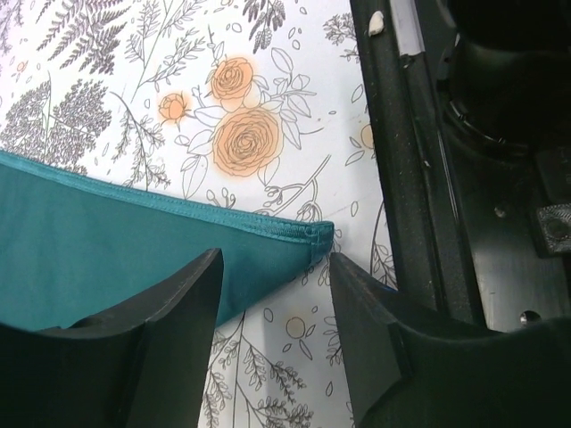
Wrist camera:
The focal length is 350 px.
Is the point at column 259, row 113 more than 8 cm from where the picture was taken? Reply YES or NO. YES
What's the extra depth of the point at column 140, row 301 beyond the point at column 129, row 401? 2.5 cm
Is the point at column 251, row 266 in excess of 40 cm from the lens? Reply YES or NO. NO
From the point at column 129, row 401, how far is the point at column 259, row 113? 15.1 cm
